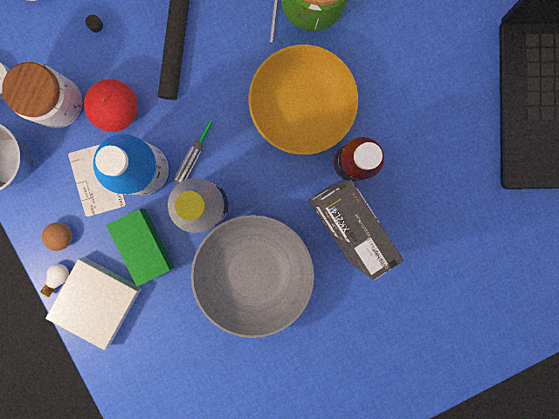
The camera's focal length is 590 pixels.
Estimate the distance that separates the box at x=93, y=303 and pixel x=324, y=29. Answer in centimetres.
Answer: 45.8 centimeters.
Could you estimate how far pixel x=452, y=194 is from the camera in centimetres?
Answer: 78.4 centimeters.
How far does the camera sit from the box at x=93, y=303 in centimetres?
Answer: 74.0 centimeters.
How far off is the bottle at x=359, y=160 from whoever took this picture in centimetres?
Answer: 65.8 centimeters.
